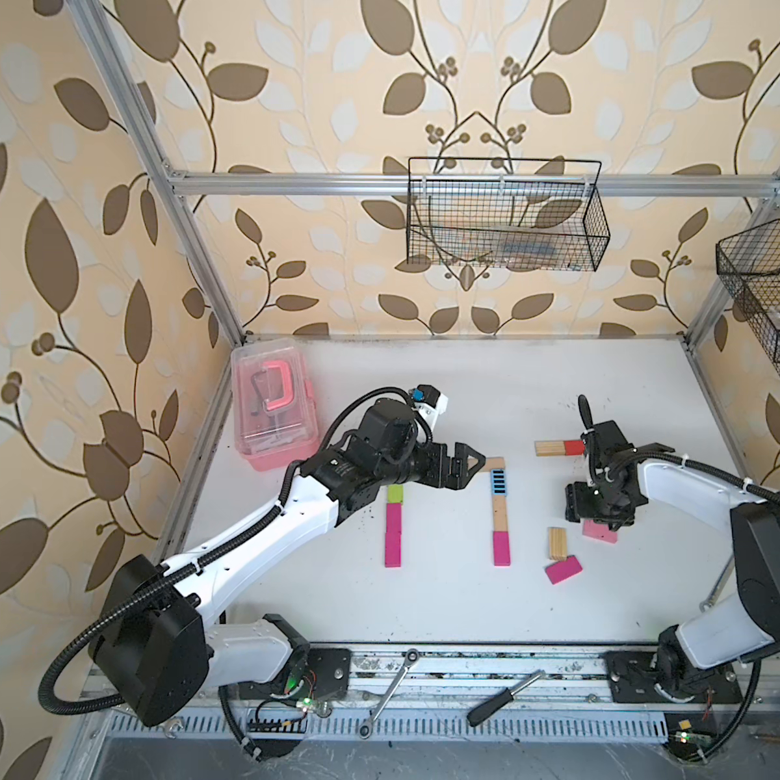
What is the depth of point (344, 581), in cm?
111.0
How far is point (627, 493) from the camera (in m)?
0.69
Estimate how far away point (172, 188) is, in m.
0.94
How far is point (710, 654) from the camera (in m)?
0.61
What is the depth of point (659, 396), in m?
1.11
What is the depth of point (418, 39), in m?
0.77
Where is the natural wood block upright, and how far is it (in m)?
(499, 502), 0.935 m
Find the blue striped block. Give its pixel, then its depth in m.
(500, 481), 0.956 m
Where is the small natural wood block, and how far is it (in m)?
(556, 535), 0.886 m
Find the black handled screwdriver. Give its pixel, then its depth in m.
(491, 704), 0.722 m
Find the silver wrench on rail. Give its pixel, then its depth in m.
(364, 729), 0.702 m
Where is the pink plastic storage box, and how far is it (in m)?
(275, 418), 0.969 m
